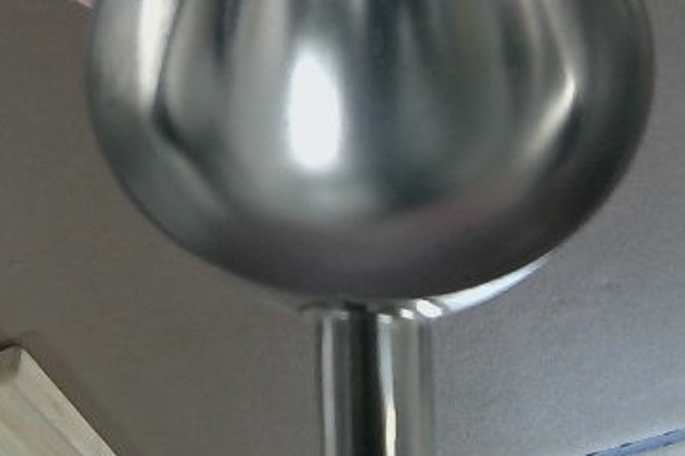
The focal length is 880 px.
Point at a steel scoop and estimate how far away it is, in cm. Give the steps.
Pixel: (368, 38)
Endpoints: (107, 159), (641, 127)
Span in pixels = √((641 − 107)² + (159 − 127)²) = 535 px
Actual span ≈ 8.5 cm
Distance = focal length × actual span ÷ span in pixels = 880 × 8.5 ÷ 535 = 14.0 cm
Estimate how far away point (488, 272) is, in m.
0.134
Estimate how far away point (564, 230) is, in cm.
14.0
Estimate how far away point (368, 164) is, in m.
0.126
